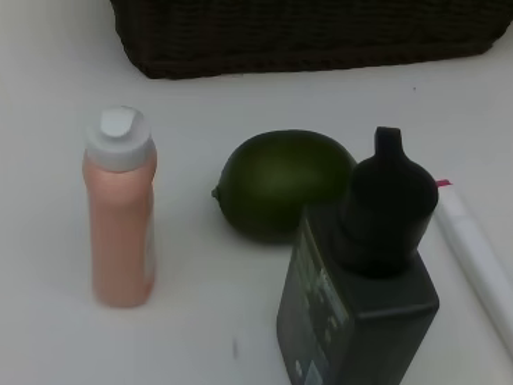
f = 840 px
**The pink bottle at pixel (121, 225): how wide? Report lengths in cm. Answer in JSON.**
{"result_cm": 2.8}

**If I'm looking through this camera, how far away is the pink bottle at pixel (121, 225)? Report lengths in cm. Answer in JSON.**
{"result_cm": 38.1}

